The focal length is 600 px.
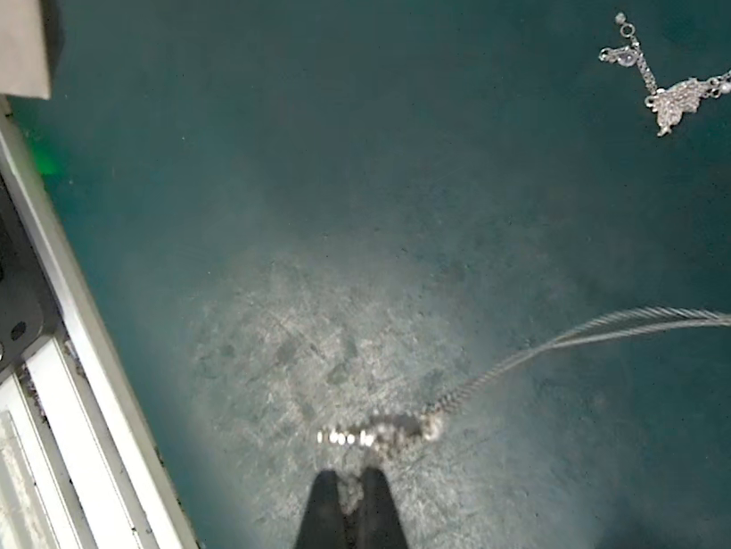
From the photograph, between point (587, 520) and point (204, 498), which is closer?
point (587, 520)

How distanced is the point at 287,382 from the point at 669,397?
0.147 m

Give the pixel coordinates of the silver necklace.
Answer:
(624, 324)

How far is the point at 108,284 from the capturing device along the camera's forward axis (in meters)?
0.302

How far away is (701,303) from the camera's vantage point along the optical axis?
0.736 feet

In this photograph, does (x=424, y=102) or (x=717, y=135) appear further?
(x=424, y=102)

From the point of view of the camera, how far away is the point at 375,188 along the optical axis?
26.0 centimetres

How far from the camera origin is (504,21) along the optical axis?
0.245 metres

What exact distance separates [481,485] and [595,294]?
8.0 centimetres

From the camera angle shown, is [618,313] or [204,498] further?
[204,498]

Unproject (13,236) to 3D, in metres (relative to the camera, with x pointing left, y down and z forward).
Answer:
(0.184, -0.020, 0.307)

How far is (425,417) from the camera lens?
0.813ft

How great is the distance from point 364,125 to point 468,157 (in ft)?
0.159

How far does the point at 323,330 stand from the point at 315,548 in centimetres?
18.3

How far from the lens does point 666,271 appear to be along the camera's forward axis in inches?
8.96

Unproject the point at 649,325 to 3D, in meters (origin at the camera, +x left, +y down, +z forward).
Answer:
(-0.102, 0.015, 0.229)

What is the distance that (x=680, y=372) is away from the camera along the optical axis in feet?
0.743

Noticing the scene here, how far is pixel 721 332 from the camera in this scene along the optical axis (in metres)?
0.223
